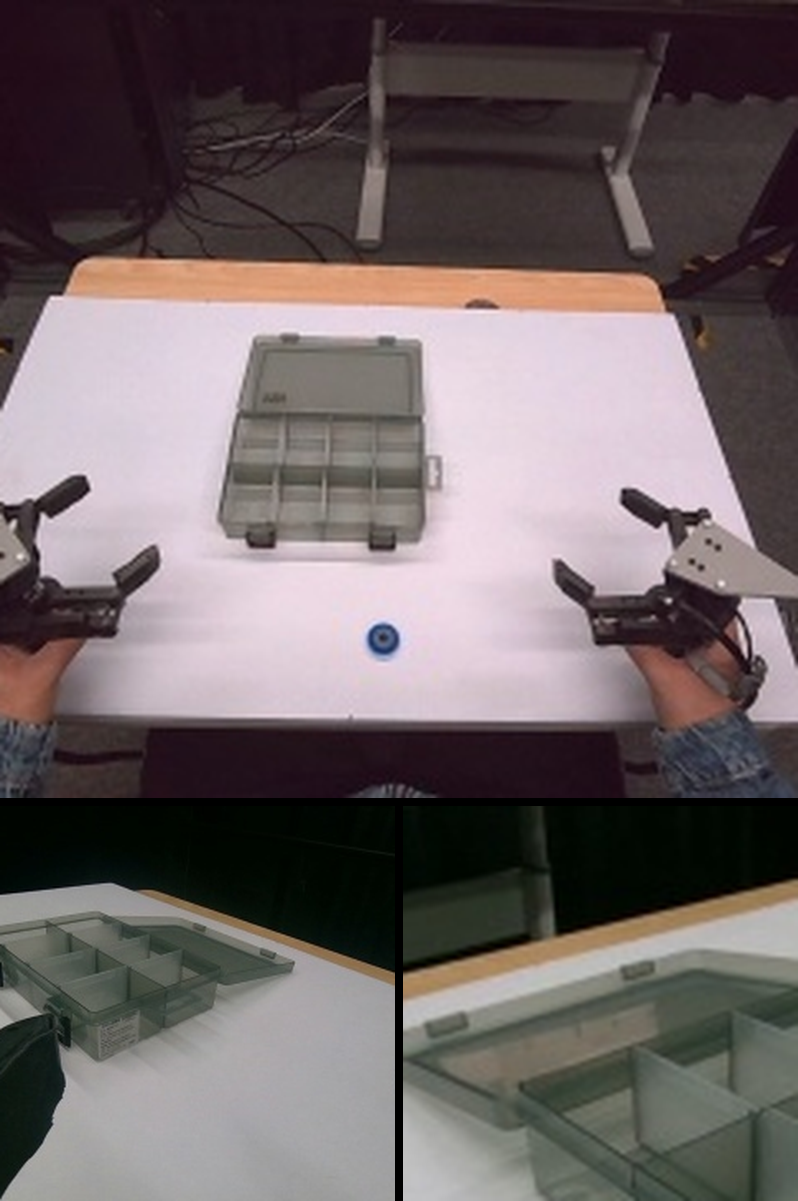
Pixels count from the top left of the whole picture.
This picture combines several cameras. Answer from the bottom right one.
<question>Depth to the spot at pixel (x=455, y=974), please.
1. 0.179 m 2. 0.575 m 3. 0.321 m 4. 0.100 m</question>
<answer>2</answer>
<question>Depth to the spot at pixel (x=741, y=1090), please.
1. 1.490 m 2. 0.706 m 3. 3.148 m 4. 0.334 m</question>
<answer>4</answer>
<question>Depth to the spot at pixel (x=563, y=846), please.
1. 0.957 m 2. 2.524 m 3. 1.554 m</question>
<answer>2</answer>
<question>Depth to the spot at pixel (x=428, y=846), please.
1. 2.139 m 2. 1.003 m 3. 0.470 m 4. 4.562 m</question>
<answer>1</answer>
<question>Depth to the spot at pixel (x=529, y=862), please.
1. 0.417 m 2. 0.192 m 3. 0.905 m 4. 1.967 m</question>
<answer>4</answer>
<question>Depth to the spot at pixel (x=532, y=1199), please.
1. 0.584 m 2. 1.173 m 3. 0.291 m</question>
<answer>3</answer>
